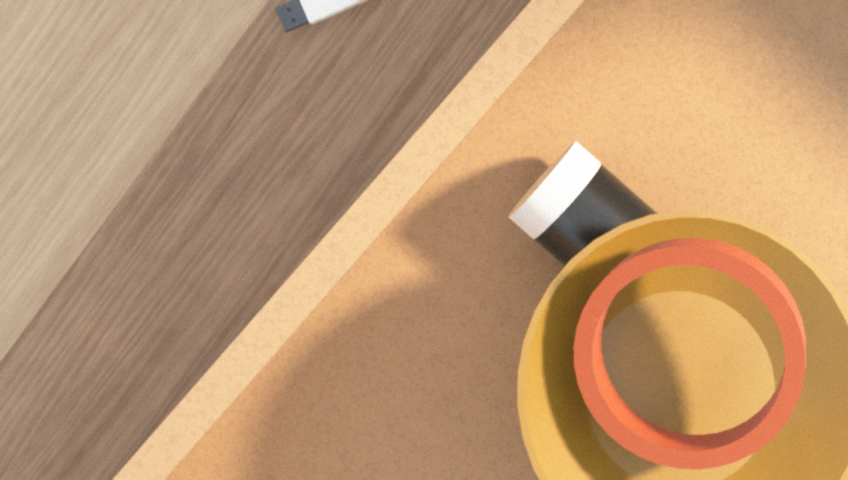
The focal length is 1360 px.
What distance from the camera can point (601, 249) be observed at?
567 mm

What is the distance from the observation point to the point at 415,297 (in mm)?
640

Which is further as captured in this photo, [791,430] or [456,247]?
[456,247]

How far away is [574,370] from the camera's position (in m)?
0.577

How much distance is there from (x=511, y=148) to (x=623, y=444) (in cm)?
15.6

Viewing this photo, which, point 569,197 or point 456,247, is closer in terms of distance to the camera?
point 569,197

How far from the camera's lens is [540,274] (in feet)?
2.098

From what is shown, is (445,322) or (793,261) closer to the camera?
(793,261)

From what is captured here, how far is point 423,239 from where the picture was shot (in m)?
0.639

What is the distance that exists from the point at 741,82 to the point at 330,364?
234 mm

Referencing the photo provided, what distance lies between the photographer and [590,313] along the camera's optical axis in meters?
0.551

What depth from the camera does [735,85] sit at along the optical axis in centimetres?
63.6

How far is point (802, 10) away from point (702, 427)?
20.2cm

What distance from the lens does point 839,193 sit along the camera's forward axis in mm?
638

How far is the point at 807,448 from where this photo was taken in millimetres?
582

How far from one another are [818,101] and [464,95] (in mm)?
239

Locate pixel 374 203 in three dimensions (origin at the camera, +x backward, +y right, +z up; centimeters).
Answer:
(-47.1, -1.7, 1.3)

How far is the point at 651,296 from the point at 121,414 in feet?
0.837

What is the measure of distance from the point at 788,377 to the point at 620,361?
7.7 cm

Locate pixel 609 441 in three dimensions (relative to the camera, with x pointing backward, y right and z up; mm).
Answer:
(-580, 79, -86)

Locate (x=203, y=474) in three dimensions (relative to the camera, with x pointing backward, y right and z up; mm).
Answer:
(-643, -104, -111)
